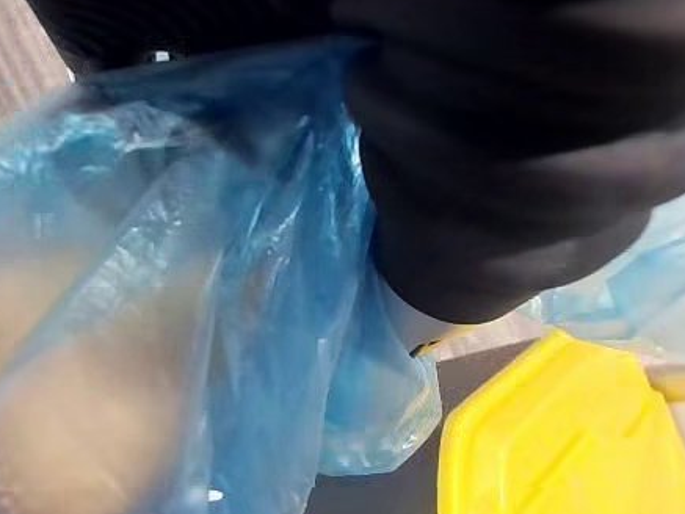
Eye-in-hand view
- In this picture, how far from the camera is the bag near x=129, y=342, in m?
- About 0.076 m from the camera.
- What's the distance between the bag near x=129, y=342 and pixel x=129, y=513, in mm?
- Looks like 35 mm.
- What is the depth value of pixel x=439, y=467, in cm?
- Approximately 32.8 cm.
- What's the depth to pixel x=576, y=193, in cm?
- I'd say 6.2 cm.
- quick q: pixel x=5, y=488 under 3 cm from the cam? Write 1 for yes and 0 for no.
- 0
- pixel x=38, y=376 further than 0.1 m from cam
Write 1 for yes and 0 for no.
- 0
